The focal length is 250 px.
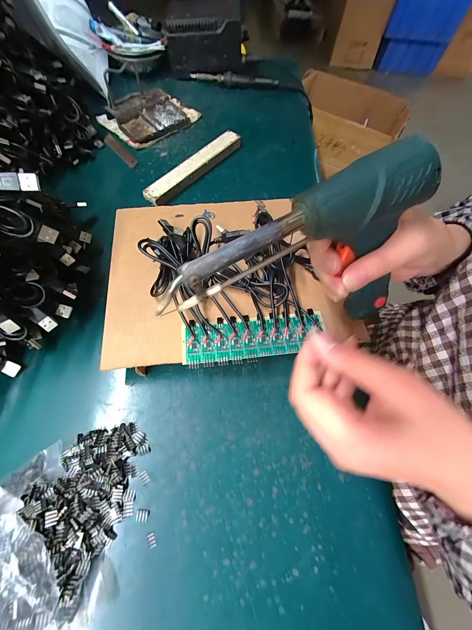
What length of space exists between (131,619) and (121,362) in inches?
7.38

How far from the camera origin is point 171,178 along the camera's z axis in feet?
1.234

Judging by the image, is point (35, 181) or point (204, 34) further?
point (204, 34)

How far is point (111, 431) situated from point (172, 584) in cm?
12.5

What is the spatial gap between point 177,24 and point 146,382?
2.143ft

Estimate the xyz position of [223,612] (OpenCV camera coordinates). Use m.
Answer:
(-0.009, 0.217, 0.185)

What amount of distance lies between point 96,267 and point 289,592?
14.35 inches

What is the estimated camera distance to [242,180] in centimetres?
40.8

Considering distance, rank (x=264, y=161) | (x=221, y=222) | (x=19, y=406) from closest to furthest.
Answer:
(x=19, y=406) → (x=221, y=222) → (x=264, y=161)

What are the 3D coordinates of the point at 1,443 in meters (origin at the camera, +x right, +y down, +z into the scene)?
(-0.212, 0.117, 0.229)

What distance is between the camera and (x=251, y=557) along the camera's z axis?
200mm

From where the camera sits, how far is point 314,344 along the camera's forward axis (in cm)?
17.9

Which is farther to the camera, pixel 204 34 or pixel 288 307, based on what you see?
pixel 204 34

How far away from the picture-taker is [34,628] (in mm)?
165

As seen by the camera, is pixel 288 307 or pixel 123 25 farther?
pixel 123 25

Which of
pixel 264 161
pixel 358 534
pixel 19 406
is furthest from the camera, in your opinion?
pixel 264 161

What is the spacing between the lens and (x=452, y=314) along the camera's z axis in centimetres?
23.0

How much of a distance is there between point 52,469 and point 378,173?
32.8 cm

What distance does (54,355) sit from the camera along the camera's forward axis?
0.267m

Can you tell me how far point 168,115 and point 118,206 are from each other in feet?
0.748

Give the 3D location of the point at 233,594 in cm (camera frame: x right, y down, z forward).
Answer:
(-0.2, 20.9, 18.9)

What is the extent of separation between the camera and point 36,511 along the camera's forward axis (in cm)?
18.9

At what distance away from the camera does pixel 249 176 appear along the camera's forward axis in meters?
0.414
